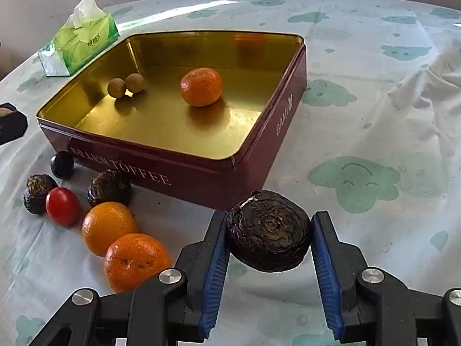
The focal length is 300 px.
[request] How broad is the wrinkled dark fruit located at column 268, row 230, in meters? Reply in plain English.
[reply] The estimated width of the wrinkled dark fruit located at column 268, row 230 is 0.033 m.
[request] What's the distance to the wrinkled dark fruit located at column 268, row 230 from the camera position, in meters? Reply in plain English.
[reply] The z-distance from the camera to the wrinkled dark fruit located at column 268, row 230 is 0.106 m.
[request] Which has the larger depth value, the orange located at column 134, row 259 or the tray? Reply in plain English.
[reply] Out of the orange located at column 134, row 259 and the tray, the one further from the camera is the tray.
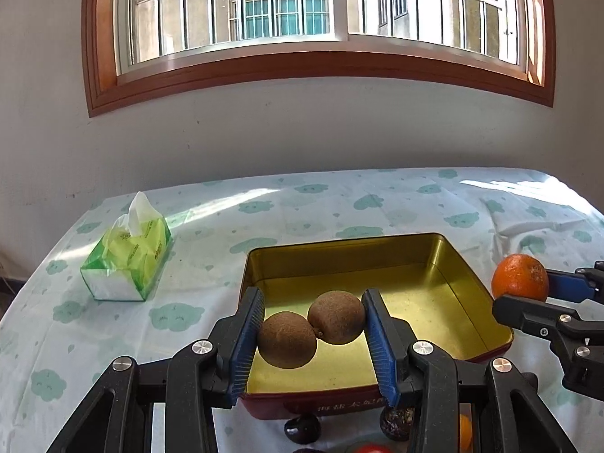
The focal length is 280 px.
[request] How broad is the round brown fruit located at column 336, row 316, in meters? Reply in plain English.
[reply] The estimated width of the round brown fruit located at column 336, row 316 is 0.023 m.
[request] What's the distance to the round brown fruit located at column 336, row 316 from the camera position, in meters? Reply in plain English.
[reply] The z-distance from the camera to the round brown fruit located at column 336, row 316 is 0.103 m.
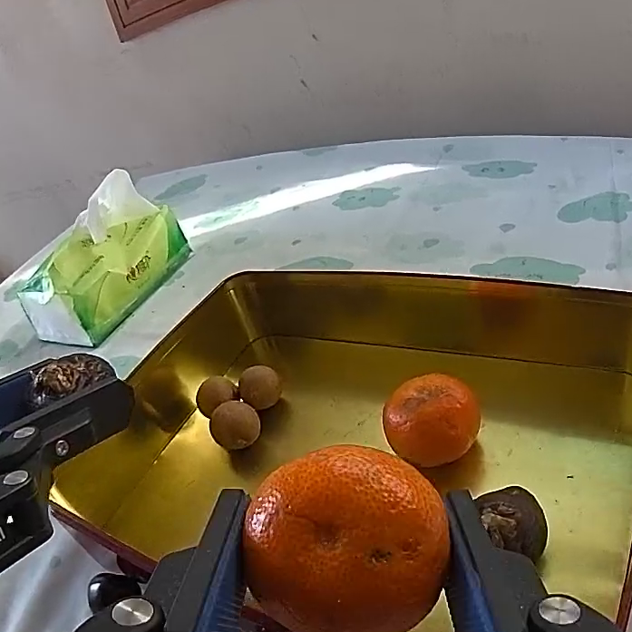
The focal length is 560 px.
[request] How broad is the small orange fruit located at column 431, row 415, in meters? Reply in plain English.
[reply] The estimated width of the small orange fruit located at column 431, row 415 is 0.042 m.
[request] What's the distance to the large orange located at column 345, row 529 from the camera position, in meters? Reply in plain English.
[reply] The z-distance from the camera to the large orange located at column 345, row 529 is 0.097 m.
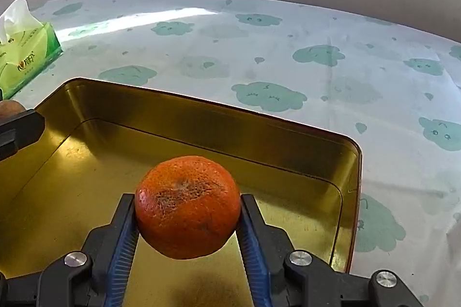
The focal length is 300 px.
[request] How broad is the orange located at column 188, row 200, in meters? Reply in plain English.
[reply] The estimated width of the orange located at column 188, row 200 is 0.038 m.
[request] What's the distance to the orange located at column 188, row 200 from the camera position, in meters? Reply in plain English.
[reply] The z-distance from the camera to the orange located at column 188, row 200 is 0.100 m.
